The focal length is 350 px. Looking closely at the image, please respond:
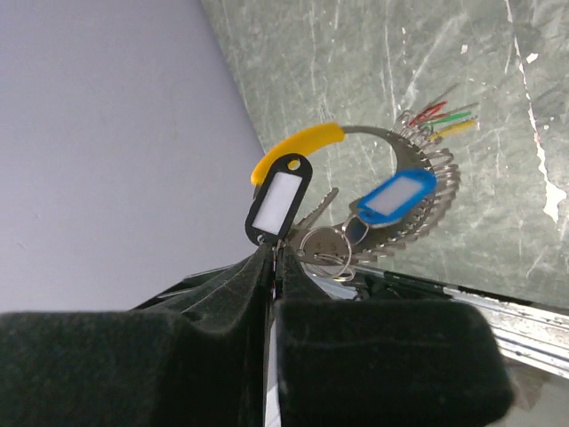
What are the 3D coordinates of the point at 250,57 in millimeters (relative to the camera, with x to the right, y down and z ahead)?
(-72, -272, 616)

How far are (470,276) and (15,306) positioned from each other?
0.691 meters

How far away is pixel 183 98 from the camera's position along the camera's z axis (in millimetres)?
686

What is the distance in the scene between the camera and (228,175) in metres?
0.736

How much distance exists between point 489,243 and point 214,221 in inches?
19.89

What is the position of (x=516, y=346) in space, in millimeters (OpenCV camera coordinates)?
(282, 169, 432)

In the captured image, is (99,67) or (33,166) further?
(99,67)

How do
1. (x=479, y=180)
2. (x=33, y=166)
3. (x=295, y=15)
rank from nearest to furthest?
1. (x=479, y=180)
2. (x=295, y=15)
3. (x=33, y=166)

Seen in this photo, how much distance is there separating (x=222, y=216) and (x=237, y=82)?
10.71 inches

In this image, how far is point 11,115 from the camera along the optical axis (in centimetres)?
55.2

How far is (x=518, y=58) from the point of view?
294 millimetres

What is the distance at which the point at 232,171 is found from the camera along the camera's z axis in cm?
74.0

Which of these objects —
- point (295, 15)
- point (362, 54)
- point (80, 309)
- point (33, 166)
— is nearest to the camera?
point (362, 54)

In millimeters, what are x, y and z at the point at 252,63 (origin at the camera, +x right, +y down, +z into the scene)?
(-70, -262, 620)

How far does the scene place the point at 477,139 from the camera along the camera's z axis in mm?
354

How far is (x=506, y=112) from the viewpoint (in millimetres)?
322

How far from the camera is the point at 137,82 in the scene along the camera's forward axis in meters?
0.643

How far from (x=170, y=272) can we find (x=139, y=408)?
0.697 m

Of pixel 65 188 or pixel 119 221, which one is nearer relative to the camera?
pixel 65 188

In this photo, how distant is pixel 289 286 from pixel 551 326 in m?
0.420

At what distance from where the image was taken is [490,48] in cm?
30.8

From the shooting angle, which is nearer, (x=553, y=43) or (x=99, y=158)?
(x=553, y=43)

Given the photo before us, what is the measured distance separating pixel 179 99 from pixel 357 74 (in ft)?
1.281
